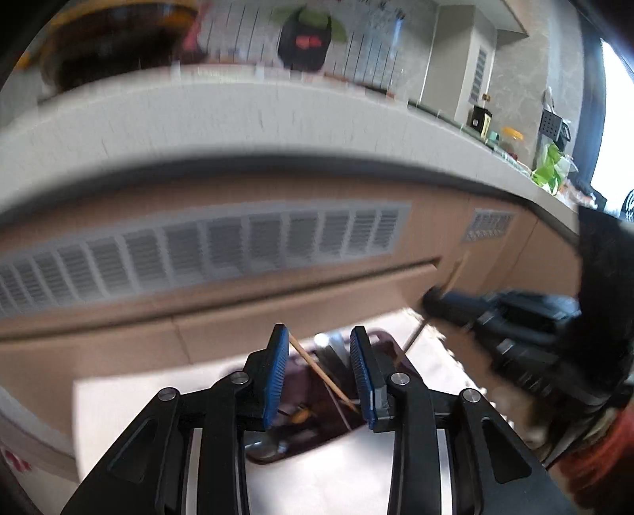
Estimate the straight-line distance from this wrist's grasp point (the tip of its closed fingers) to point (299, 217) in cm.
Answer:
12.3

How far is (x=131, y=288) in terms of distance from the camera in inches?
6.96

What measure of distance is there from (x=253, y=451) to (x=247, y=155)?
0.985ft

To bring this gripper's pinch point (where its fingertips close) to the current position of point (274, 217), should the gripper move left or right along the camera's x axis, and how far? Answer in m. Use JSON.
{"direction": "left", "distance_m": 0.039}

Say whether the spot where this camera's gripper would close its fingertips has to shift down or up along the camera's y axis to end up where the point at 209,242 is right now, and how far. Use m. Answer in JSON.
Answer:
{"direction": "up", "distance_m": 0.057}

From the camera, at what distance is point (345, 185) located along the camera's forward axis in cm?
22.3

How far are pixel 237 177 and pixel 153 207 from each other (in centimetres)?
7.0

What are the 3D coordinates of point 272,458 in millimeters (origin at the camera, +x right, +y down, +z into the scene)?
(-52, 219, 214)

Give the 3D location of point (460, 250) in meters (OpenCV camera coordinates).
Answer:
(0.288, -0.036, 0.435)

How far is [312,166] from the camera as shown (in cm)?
19.5

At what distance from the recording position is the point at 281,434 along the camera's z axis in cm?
23.9

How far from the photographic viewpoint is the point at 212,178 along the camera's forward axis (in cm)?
16.2

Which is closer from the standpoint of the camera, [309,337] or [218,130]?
[218,130]

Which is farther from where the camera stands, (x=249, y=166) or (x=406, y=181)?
(x=406, y=181)

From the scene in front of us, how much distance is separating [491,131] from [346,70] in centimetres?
60.7

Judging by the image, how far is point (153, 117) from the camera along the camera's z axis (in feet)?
0.32

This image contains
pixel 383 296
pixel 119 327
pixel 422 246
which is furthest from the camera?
pixel 383 296

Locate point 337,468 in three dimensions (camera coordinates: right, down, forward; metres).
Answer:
(0.023, 0.236, 0.214)

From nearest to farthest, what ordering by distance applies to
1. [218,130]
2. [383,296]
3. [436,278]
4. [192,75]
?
1. [192,75]
2. [218,130]
3. [383,296]
4. [436,278]

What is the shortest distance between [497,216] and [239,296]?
55.9cm

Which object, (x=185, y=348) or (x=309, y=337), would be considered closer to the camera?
(x=185, y=348)

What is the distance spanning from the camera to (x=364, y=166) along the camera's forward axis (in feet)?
0.71

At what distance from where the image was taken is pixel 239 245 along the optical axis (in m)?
0.21

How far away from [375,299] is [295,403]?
0.20m

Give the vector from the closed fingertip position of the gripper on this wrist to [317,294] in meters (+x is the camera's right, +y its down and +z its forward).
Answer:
(0.000, 0.000, 0.185)

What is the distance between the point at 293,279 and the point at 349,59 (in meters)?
0.77

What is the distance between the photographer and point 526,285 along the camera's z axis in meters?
0.56
